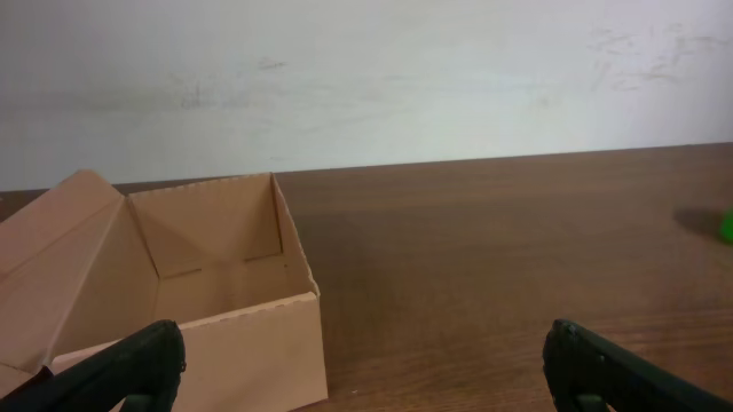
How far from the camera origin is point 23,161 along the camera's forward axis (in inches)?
22.00

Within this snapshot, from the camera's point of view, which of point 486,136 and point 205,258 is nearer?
point 205,258

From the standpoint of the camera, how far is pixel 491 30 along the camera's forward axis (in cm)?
56.7

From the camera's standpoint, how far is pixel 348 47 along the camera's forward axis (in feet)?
1.802

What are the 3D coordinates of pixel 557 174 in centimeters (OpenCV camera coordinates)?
(30.8, -5.3, 60.4)

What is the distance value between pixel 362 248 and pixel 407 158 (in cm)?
26.7

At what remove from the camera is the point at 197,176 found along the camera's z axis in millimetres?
610

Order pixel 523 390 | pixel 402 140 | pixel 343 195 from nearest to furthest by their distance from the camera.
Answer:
1. pixel 523 390
2. pixel 343 195
3. pixel 402 140

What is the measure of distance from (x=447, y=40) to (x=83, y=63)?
1.709 feet

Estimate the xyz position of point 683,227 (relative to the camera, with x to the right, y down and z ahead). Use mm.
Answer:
(396, 25, 462)

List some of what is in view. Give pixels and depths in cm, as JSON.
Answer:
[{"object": "white wall", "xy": [367, 80], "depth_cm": 57.6}]

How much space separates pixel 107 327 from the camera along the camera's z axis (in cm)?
25.5

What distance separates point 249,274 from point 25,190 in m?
0.458

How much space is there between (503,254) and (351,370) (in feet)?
0.730

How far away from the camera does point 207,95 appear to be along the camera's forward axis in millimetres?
552

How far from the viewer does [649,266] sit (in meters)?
0.394

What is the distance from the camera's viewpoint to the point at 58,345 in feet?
0.654

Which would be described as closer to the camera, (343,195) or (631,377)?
(631,377)
